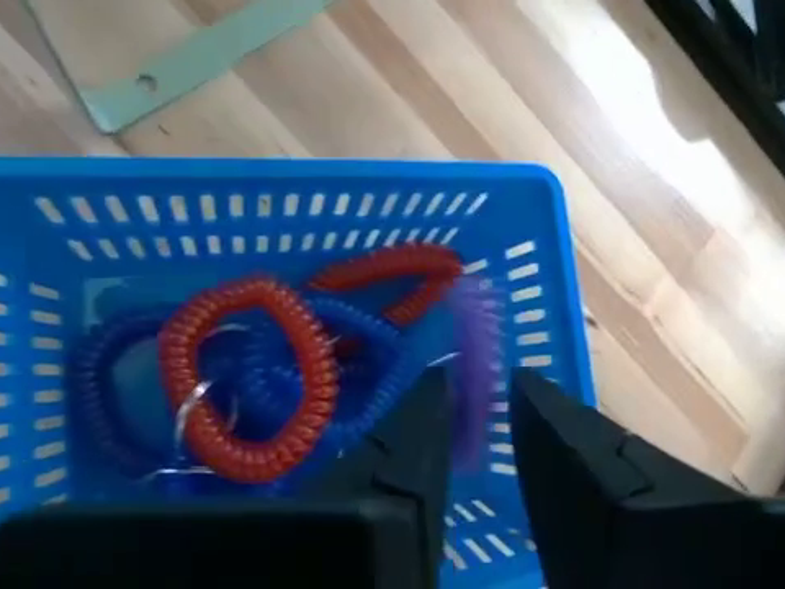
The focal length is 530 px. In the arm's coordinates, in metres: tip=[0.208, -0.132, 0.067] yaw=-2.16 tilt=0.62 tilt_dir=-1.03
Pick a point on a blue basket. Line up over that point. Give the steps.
Blue basket: pixel (31, 231)
Going straight down, the gripper lands at: (395, 390)
Offset right in the image ≈ -0.101 m
Offset up in the image ≈ 0.036 m
Image right, in the arm's axes = (cos(yaw), sin(yaw)) = (cos(-2.16), sin(-2.16)) = (-0.556, -0.831)
Image up, in the arm's axes = (-sin(yaw), cos(yaw)) = (0.831, -0.556)
Move = offset right × image right + offset up × image up = -0.101 × (-0.556, -0.831) + 0.036 × (0.831, -0.556) = (0.086, 0.064) m
Target = tip + move = (0.208, -0.132) + (0.086, 0.064) = (0.294, -0.068) m
Length of the move = √(0.086² + 0.064²) = 0.107 m
Lined up before moving (within 0.02 m)? 0.107 ≥ 0.02, so no
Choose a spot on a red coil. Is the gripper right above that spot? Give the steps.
Red coil: pixel (247, 460)
Going straight down, the gripper lands at: (395, 390)
Offset right in the image ≈ -0.046 m
Offset up in the image ≈ -0.019 m
Image right, in the arm's axes = (cos(yaw), sin(yaw)) = (cos(-2.16), sin(-2.16)) = (-0.556, -0.831)
Image up, in the arm's axes = (-sin(yaw), cos(yaw)) = (0.831, -0.556)
Move = offset right × image right + offset up × image up = -0.046 × (-0.556, -0.831) + (-0.019) × (0.831, -0.556) = (0.010, 0.049) m
Target = tip + move = (0.208, -0.132) + (0.010, 0.049) = (0.218, -0.083) m
Length of the move = √(0.010² + 0.049²) = 0.050 m
Lined up (within 0.02 m)? 0.050 ≥ 0.02, so no
